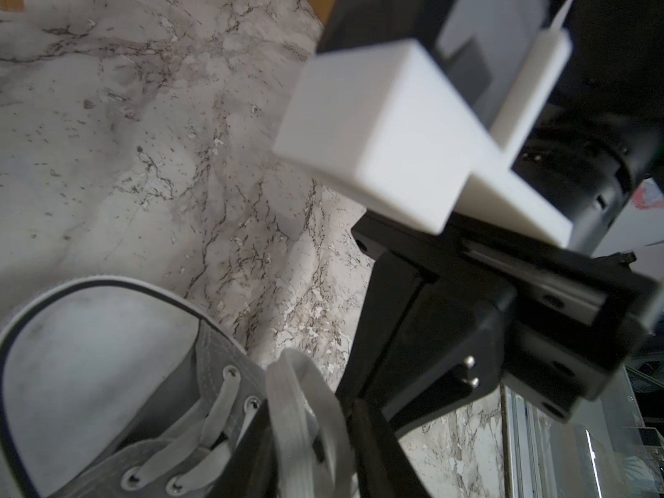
Say how far pixel <413, 307> is from pixel <55, 423>. Report lengths in inches. Return JSON. Answer: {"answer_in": 4.9}
Checking: how far is pixel <15, 106> from my camera right now (inches)? Return JSON. Answer: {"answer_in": 5.7}
Pixel <55, 423> is how far from the camera (inches)? Return JSON. Answer: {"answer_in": 3.4}
How far does pixel <469, 394> lie from the point of view of this shot (inches)? Return JSON. Answer: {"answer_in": 4.3}
Estimate how far pixel <35, 314> lies from pixel <45, 96> in the physical scene. Report lengths in inches. Return JSON. Answer: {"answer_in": 5.3}
whats closer to the camera pixel <413, 307> or pixel <45, 96>
Return JSON. Answer: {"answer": "pixel <413, 307>"}
depth from camera for pixel <35, 314>
Report lengths in inches. Return JSON. Answer: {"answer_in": 3.7}
